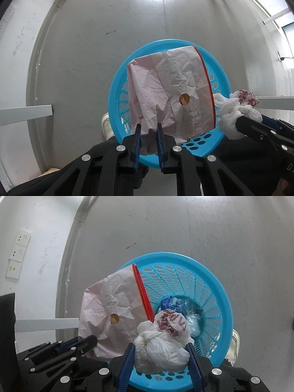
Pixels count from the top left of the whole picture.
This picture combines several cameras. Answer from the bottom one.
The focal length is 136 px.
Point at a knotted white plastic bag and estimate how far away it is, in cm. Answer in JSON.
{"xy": [161, 350], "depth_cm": 10.6}
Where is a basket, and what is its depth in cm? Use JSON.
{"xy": [218, 297], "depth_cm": 21.1}
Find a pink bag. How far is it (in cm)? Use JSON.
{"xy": [108, 306], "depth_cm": 18.1}
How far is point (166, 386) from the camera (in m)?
0.230
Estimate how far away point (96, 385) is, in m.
0.062
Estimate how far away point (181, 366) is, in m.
0.102
